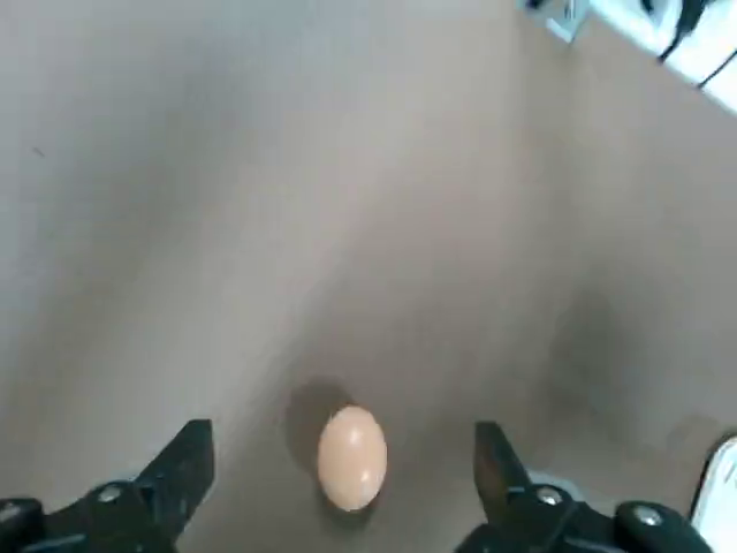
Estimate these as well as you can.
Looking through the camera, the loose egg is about 9.8 in away.
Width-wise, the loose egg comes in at 1.6 in.
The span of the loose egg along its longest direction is 2.3 in.
